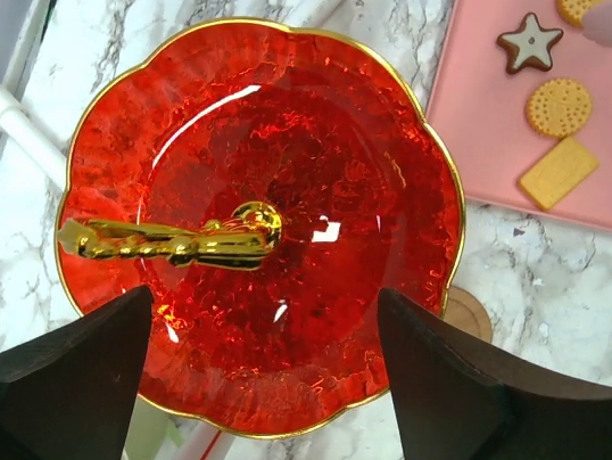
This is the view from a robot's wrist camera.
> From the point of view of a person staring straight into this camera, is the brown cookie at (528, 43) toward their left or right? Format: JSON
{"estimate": "left"}
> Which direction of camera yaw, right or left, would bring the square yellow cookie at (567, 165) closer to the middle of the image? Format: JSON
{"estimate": "right"}
